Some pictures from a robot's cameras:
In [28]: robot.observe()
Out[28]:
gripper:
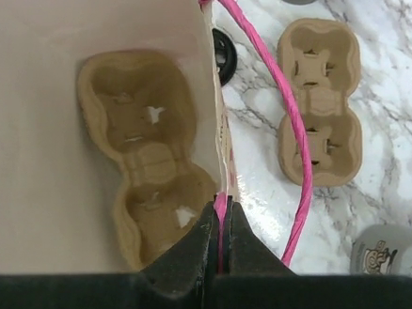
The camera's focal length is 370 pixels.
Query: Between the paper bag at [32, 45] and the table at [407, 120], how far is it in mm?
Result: 510
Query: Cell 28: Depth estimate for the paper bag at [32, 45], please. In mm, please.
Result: 208
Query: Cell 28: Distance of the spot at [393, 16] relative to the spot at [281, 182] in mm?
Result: 309
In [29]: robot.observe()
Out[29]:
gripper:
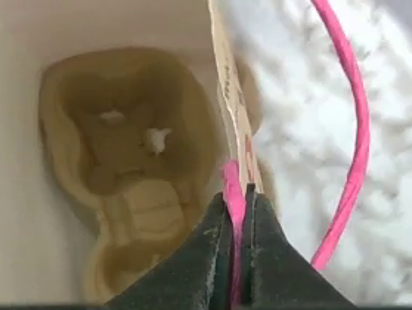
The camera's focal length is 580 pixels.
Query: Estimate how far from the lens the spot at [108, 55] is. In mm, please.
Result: 352
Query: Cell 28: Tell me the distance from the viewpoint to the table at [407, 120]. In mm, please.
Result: 528
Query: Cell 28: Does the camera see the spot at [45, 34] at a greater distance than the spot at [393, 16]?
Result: no
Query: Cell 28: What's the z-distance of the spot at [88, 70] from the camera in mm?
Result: 234
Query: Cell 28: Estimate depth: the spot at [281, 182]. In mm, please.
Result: 511
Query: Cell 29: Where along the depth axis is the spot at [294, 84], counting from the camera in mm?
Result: 674
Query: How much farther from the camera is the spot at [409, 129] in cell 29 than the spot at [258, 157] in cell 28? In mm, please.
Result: 187
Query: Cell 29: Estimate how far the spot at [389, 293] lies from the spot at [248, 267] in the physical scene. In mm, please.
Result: 585
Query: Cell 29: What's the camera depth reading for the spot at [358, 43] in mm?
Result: 715
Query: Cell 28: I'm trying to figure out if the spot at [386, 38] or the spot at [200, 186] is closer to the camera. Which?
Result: spot at [200, 186]
